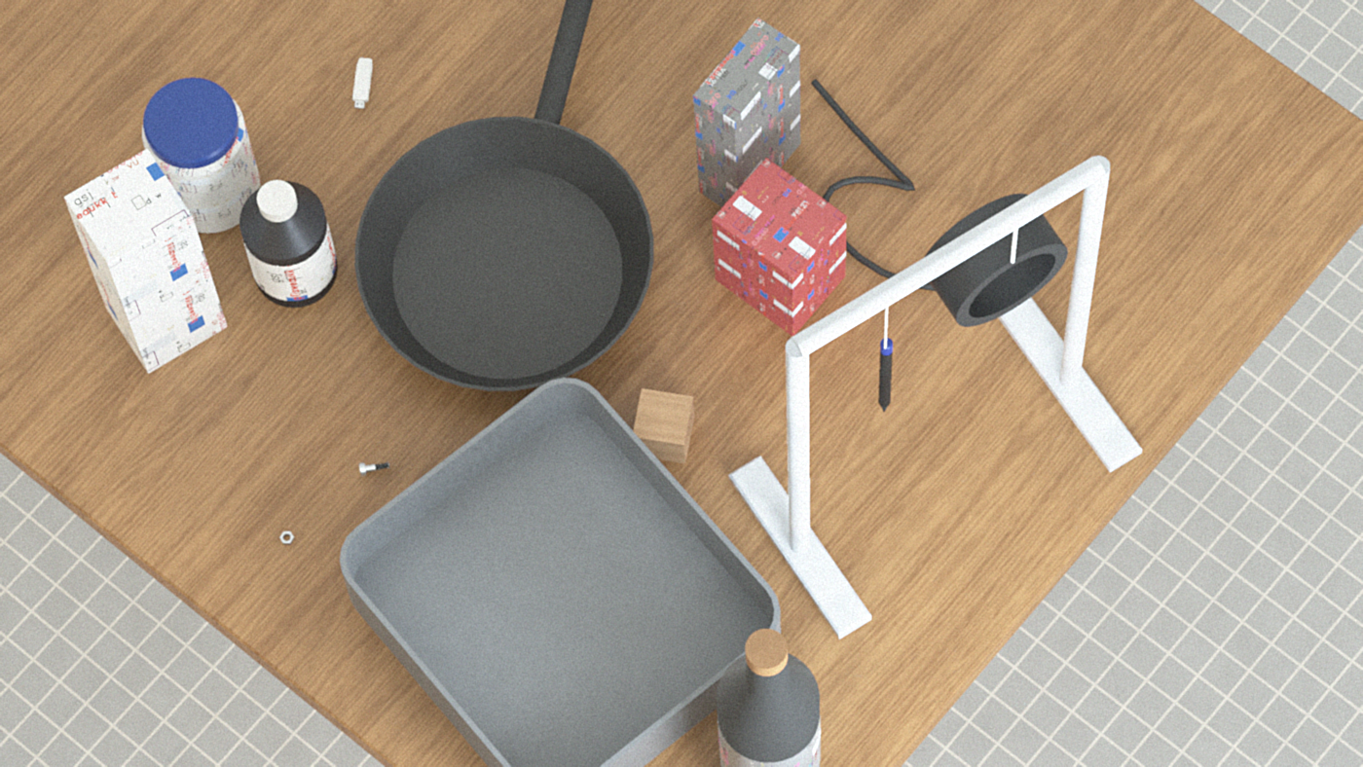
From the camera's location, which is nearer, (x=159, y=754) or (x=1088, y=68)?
(x=1088, y=68)

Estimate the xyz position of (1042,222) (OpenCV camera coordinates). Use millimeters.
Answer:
(264, -118, 3262)

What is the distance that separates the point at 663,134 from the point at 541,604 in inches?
16.44

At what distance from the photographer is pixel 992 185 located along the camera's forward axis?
3.622 metres

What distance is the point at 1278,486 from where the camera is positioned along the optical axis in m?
4.455

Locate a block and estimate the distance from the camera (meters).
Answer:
[665, 423], 3.508 meters

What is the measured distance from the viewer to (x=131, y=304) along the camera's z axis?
11.345 feet

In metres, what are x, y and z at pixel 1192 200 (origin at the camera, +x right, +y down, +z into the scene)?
(0.414, -0.148, 3.612)

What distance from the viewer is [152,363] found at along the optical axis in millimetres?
3569

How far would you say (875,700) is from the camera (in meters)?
3.461

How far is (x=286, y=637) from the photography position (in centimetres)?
349.4

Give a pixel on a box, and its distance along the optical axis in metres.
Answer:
(779, 246), 3.474 metres

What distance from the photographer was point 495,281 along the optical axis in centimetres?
359.9

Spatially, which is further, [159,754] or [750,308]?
[159,754]

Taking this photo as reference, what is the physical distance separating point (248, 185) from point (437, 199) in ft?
0.508

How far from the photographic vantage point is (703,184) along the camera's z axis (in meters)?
3.606

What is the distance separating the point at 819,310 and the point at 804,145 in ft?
0.483

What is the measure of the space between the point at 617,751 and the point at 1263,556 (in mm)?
1169
